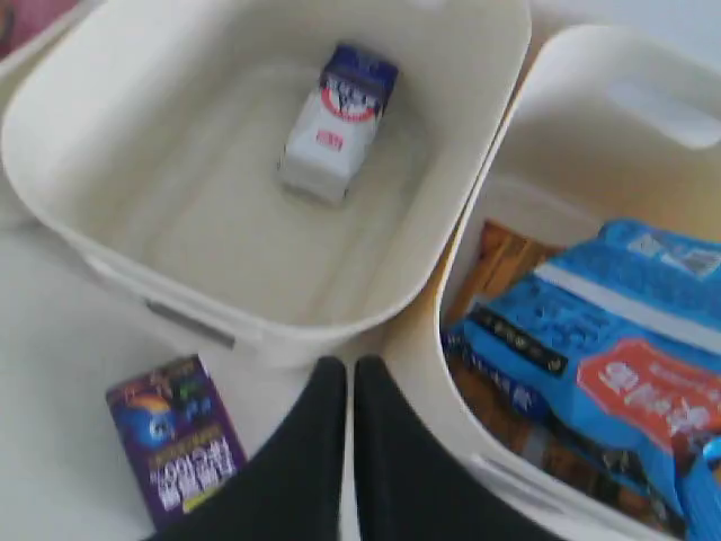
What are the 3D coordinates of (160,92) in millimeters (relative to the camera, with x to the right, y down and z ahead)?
(-113, -88, 319)

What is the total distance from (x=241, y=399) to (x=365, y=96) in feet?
0.672

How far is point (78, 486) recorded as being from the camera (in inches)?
11.34

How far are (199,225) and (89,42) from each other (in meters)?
0.135

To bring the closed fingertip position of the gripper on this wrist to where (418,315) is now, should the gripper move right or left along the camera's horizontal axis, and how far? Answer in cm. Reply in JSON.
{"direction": "right", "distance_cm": 2.5}

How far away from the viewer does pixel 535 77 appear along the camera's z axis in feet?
0.974

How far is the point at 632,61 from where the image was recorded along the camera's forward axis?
0.316m

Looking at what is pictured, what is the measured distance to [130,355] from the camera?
0.319 meters

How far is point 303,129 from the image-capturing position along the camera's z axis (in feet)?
1.149

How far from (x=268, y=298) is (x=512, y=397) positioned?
0.508 feet

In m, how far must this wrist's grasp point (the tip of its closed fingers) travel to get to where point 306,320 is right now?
0.223

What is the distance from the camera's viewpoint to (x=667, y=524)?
0.655 ft

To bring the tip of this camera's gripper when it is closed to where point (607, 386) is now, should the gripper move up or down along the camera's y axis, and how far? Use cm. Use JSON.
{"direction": "down", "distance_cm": 2.6}

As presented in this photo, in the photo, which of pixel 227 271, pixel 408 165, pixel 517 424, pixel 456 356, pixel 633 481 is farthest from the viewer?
pixel 408 165

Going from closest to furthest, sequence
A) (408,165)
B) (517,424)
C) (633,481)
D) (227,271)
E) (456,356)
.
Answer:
(633,481) < (517,424) < (456,356) < (227,271) < (408,165)

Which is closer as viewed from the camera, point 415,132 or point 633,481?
point 633,481

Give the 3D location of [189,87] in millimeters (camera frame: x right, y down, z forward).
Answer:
(-106, -101, 353)

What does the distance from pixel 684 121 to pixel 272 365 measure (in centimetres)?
28.6

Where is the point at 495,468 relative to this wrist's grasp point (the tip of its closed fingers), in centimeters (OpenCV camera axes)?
(5.8, 6.2, 11.6)

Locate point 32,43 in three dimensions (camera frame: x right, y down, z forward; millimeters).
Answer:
(-131, -82, 225)

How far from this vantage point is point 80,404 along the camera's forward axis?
0.996 feet

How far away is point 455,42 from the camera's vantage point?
1.078ft

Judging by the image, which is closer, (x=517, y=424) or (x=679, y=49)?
(x=517, y=424)

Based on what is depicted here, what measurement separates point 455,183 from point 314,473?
199 millimetres

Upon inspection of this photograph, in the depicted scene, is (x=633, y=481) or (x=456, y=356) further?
(x=456, y=356)

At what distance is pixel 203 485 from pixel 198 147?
0.692 ft

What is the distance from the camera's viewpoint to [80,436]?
0.297 m
